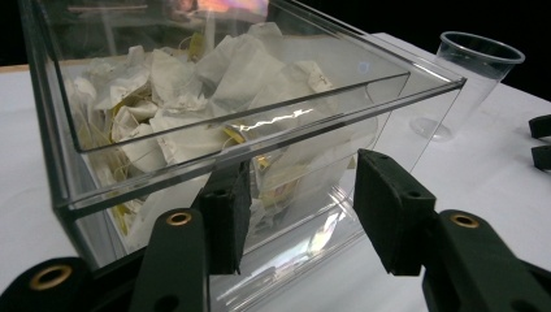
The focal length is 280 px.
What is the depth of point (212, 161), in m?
0.058
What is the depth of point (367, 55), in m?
0.162
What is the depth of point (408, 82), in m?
0.143
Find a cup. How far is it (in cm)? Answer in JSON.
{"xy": [477, 56], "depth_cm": 24.2}
